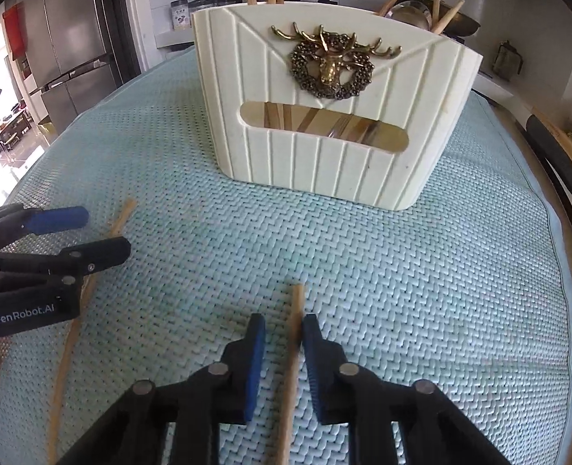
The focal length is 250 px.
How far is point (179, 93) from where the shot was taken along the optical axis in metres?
0.297

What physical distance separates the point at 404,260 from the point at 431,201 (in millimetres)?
69

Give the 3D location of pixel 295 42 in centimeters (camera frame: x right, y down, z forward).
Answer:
(0.5, -8.8, 9.1)

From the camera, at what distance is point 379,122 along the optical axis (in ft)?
0.383

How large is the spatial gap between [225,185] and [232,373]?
0.455 feet

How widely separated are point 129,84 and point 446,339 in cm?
61.5

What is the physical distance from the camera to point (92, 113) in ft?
0.999

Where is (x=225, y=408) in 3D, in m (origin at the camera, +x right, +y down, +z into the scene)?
(-0.018, 0.052, 0.060)

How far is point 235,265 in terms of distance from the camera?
0.464ft

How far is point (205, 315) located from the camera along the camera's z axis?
0.123m

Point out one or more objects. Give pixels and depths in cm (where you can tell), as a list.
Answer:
- steel fridge [71,47]
- cream ribbed utensil holder [327,108]: 11.7 cm
- pan [429,14]
- mat [449,299]: 13.0 cm

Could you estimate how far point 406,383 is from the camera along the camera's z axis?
10.2 cm

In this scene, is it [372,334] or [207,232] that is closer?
[372,334]

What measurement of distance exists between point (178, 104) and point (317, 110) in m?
0.238

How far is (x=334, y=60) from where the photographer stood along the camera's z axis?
0.305ft

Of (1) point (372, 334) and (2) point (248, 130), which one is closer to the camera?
(1) point (372, 334)

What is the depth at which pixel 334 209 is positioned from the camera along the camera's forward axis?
0.168 m
